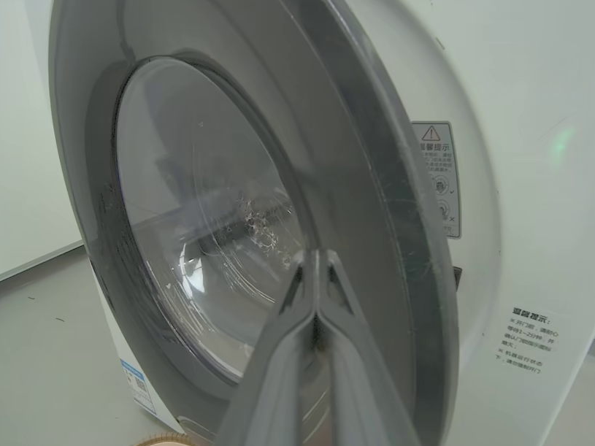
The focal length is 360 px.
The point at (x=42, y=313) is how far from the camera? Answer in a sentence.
The point at (x=42, y=313) lies at roughly 36.9 in from the camera.

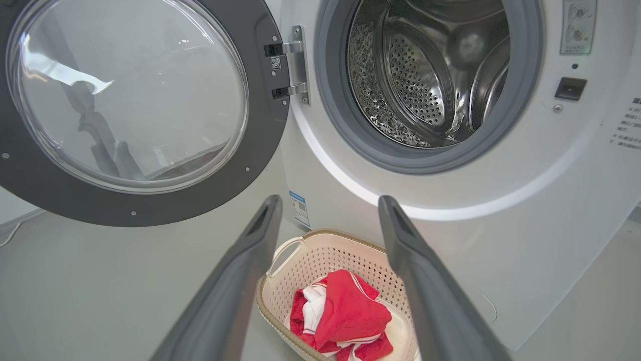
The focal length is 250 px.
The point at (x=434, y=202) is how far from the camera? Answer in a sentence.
The point at (x=434, y=202) lies at roughly 16.1 in from the camera.

